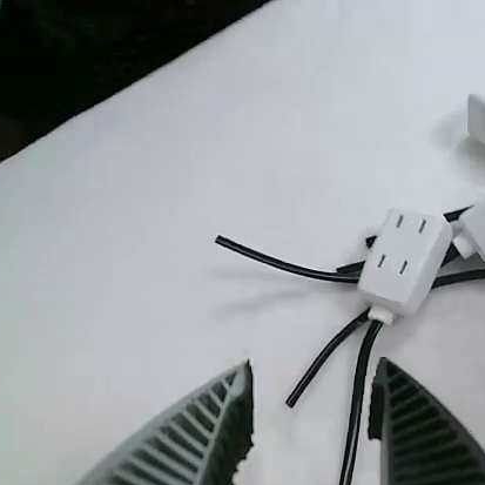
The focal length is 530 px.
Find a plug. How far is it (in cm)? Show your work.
Location: (403, 263)
Endpoints: (378, 319), (424, 214)
Span in pixels = sqrt((424 - 378)^2 + (319 - 214)^2) = 115 px
Real span: about 5.0 cm
Distance from the camera = focal length * real span / span in pixels = 530 * 5.0 / 115 = 23.0 cm
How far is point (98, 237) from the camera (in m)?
0.29
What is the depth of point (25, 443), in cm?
26.9
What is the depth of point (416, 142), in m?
0.26
